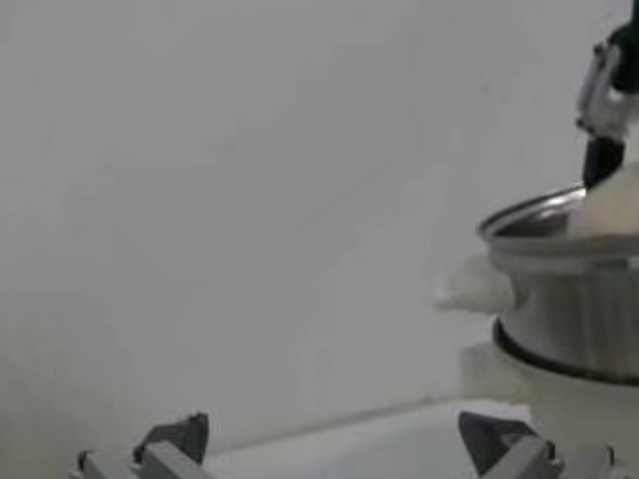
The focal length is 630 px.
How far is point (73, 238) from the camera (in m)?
0.71
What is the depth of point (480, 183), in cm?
67.1
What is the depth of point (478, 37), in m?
0.64
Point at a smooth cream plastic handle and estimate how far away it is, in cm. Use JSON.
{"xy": [476, 289], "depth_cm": 36.9}
